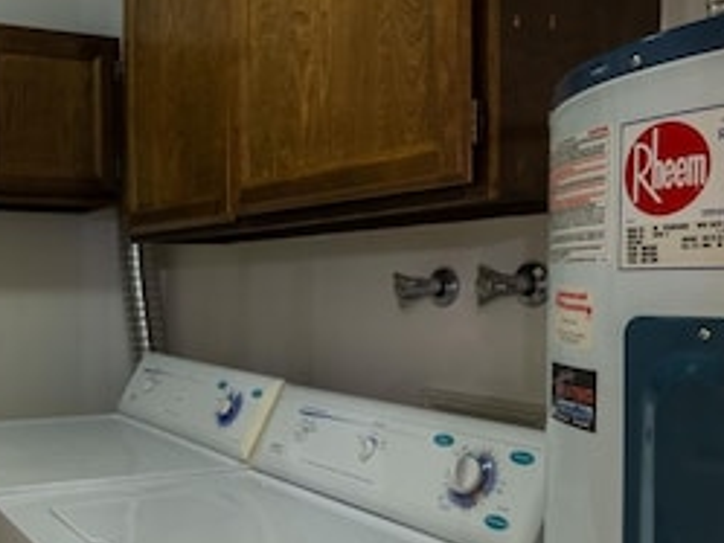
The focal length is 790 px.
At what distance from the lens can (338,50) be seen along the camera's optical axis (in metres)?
1.41

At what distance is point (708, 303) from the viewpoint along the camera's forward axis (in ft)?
2.39

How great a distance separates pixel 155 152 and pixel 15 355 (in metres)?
0.97

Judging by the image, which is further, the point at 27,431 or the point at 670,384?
the point at 27,431

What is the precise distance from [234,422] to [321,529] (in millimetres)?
554

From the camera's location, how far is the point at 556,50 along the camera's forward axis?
4.12ft

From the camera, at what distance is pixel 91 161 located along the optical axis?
7.53 feet

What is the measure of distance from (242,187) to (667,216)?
41.1 inches

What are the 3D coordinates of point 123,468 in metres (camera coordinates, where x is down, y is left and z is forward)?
(0.43, 0.52, 1.62)

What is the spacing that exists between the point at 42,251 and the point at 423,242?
1397 millimetres

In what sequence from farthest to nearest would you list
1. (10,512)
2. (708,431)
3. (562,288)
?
(10,512) → (562,288) → (708,431)

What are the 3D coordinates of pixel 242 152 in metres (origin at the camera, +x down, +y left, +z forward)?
(-0.25, 0.26, 1.65)

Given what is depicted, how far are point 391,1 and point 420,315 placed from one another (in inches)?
28.0

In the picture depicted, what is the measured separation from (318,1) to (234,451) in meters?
0.95

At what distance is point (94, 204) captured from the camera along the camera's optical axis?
7.81ft

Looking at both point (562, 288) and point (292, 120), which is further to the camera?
point (292, 120)

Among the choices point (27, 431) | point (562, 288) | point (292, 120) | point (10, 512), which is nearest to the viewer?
point (562, 288)

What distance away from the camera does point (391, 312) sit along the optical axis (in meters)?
1.87

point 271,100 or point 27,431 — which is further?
point 27,431

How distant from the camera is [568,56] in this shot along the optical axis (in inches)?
49.9

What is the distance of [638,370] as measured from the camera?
0.77 m

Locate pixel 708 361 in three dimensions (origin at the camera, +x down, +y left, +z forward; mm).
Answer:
(74, -258, 721)

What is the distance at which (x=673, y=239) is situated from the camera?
75 cm
